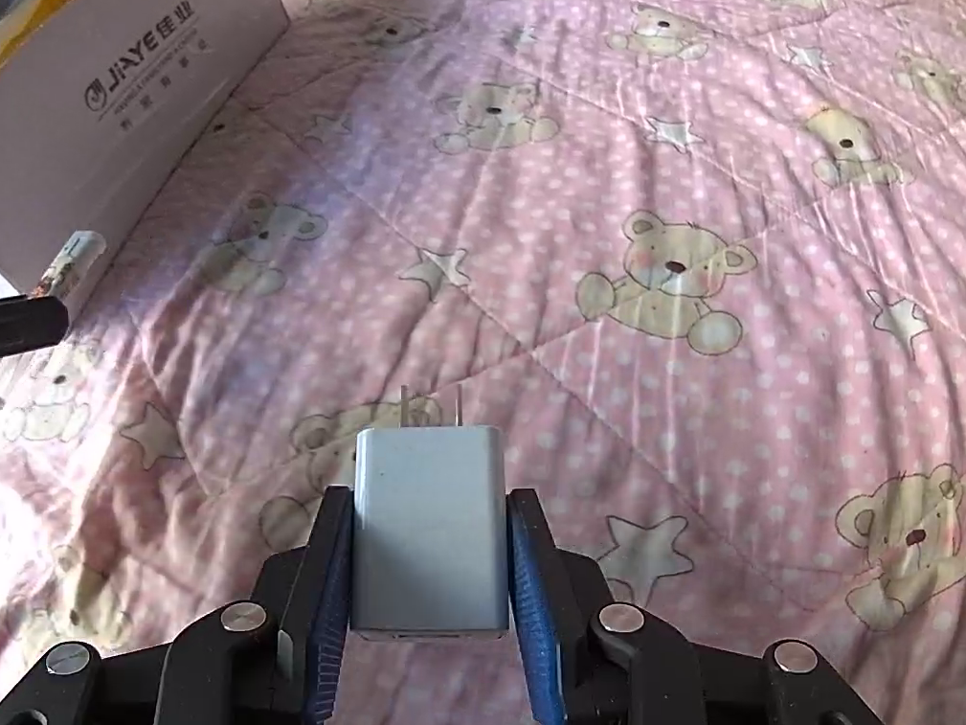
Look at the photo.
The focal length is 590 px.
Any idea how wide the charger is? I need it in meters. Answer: A gripper closing on the charger needs an opening of about 0.028 meters.
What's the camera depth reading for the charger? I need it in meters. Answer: The camera is separated from the charger by 0.109 meters.
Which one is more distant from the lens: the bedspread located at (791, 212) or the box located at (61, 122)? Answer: As for the bedspread and the box located at (61, 122), the farther away is the box.
